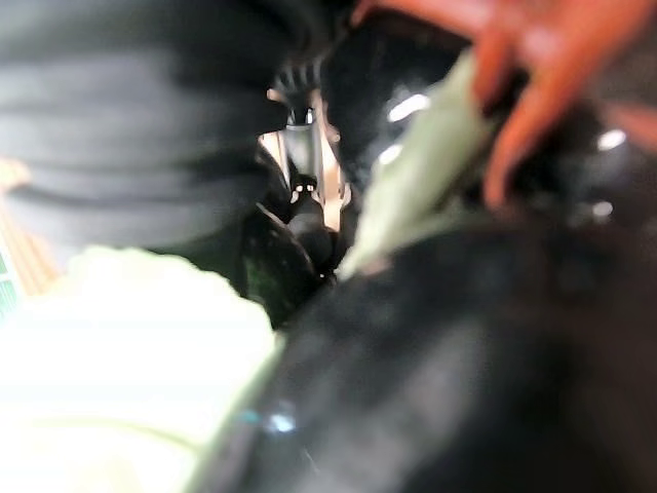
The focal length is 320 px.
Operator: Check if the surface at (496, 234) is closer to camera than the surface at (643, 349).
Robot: no
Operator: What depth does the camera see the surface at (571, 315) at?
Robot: roughly 6.2 centimetres
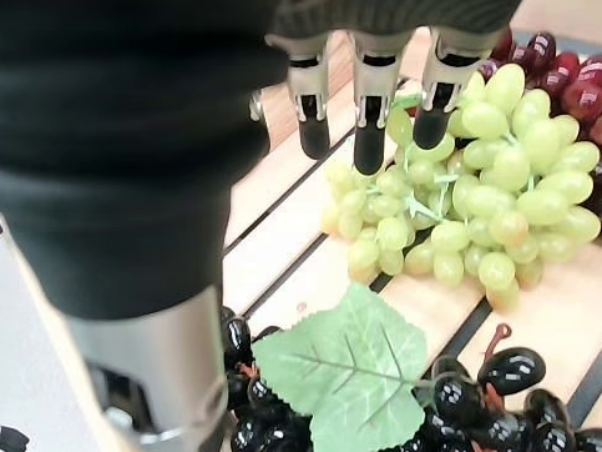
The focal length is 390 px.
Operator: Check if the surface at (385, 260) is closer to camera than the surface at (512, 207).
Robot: no
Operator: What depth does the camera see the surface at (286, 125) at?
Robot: roughly 41.9 centimetres
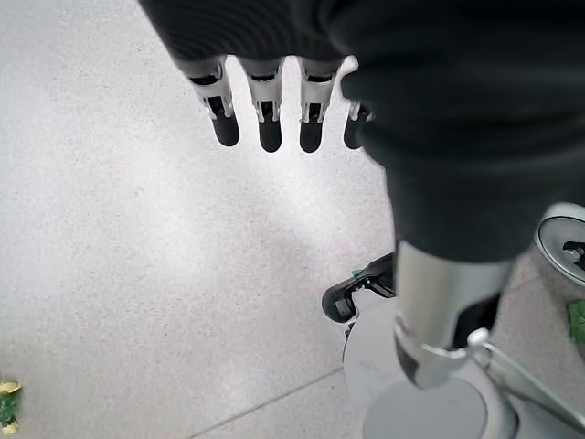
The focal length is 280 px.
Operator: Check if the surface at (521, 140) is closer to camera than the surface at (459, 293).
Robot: yes
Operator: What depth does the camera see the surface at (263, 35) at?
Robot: roughly 6.9 centimetres
